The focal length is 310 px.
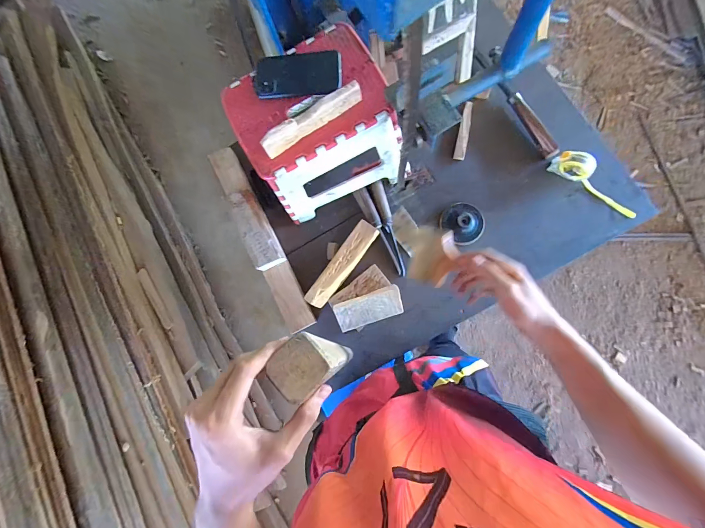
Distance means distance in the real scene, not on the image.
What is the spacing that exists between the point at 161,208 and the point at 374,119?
128.3cm

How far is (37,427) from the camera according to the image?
3.068ft

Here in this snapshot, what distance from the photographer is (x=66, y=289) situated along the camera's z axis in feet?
3.62

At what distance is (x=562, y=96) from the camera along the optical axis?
70.5 centimetres

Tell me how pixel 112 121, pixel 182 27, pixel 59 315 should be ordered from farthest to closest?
pixel 182 27 > pixel 112 121 > pixel 59 315

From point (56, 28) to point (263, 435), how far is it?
204.2 cm

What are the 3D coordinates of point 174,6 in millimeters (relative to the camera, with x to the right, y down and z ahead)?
(-1012, -1470, 1757)

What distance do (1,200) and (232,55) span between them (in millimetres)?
1230

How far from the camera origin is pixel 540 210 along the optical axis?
2.212 ft

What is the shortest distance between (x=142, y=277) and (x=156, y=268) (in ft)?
0.21

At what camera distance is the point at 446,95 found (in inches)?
18.63

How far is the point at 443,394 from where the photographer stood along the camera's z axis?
0.41 m

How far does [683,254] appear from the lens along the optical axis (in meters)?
1.29

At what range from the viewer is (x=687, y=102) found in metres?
1.34

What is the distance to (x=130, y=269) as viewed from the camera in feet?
4.12

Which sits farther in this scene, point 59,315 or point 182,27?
point 182,27

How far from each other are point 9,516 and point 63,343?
18.22 inches

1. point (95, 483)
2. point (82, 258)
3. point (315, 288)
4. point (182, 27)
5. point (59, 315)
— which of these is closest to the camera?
point (315, 288)

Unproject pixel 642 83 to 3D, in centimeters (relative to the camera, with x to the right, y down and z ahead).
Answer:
(131.6, -81.8, 139.9)

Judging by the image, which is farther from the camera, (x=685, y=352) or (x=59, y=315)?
(x=685, y=352)

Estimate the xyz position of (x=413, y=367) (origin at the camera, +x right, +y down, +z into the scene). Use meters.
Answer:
(0.105, 0.178, 0.530)

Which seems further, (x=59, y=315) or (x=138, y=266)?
(x=138, y=266)

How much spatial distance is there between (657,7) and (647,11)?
0.109 ft
